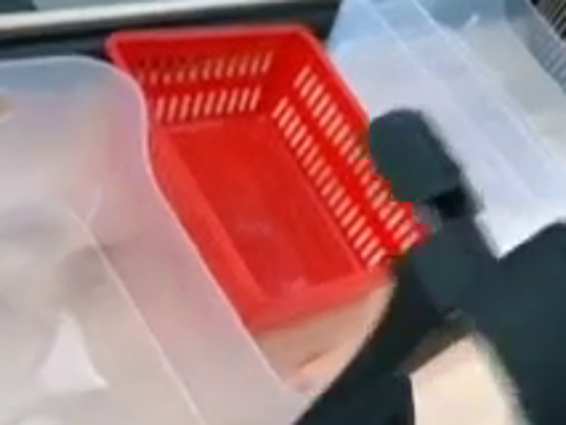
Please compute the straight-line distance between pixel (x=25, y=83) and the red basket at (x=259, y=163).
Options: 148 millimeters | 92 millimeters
148 millimeters
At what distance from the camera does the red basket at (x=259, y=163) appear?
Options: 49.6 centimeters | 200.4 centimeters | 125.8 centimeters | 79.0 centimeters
49.6 centimeters
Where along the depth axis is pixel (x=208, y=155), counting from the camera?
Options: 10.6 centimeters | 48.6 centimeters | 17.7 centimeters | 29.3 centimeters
48.6 centimeters
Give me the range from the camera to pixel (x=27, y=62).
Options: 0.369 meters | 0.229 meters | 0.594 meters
0.369 meters
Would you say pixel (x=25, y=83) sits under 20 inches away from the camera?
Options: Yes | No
Yes
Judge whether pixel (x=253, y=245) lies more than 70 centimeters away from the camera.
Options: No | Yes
No
